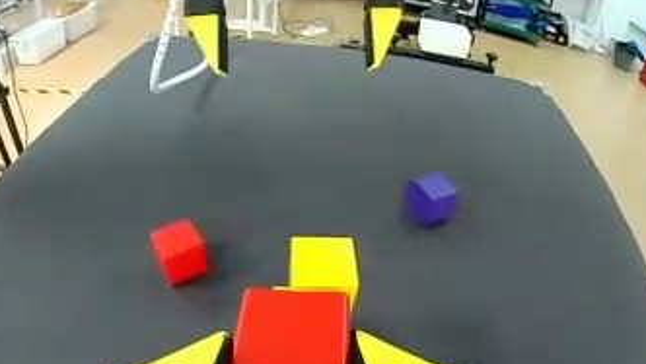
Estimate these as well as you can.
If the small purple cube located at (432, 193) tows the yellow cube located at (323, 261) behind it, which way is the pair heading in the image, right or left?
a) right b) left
a
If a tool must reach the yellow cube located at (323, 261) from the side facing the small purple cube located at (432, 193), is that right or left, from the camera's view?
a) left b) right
b
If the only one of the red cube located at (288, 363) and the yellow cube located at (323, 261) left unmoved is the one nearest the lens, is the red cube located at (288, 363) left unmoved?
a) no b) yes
b
